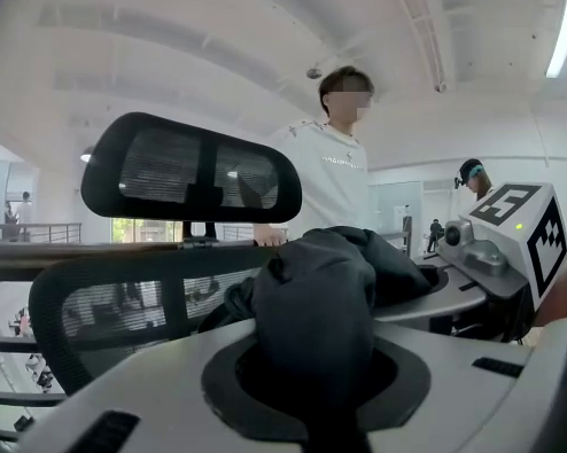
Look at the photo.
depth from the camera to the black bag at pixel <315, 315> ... 0.072 m
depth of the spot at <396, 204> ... 3.749 m
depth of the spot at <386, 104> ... 2.414 m
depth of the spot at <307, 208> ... 0.612 m
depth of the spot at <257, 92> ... 2.828 m
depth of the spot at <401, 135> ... 2.324 m
